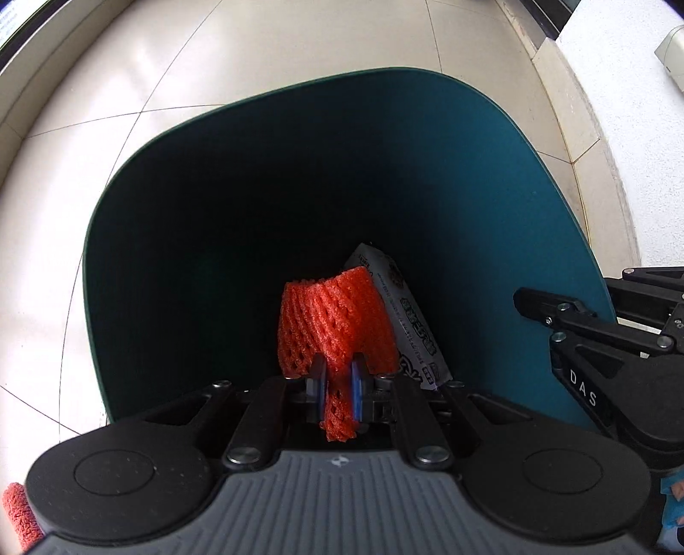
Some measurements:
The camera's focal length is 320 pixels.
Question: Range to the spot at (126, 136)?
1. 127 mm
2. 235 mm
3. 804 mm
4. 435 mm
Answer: 4

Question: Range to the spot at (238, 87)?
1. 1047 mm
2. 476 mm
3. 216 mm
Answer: 2

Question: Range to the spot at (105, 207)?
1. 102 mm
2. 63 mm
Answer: 1

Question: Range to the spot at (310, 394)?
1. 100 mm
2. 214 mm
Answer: 1

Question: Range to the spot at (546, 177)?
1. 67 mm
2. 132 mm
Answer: 2

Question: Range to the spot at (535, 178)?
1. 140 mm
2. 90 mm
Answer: 1

